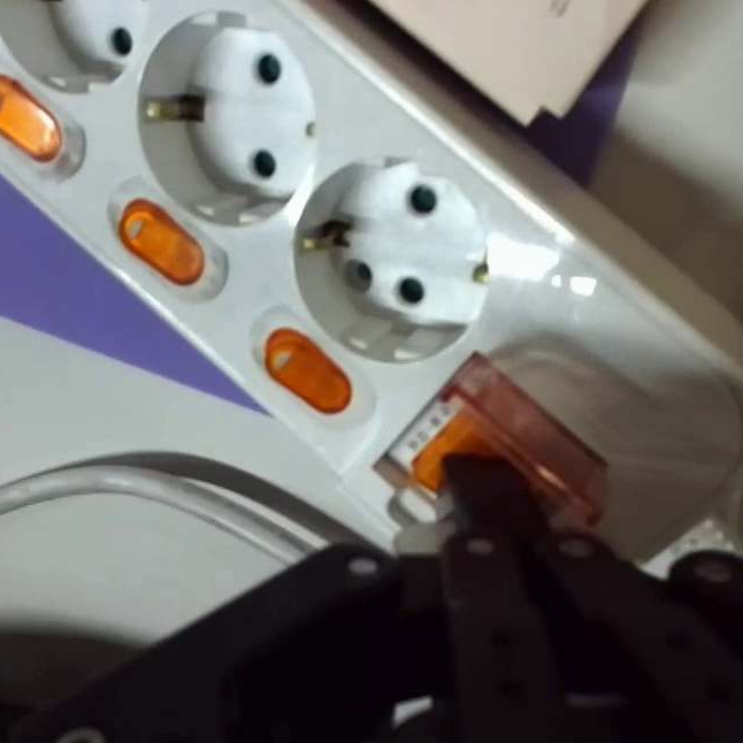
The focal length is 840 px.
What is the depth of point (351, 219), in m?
0.175
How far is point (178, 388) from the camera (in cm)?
24.3
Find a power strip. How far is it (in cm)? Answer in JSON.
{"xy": [338, 226], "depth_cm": 17.5}
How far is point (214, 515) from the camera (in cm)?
24.3
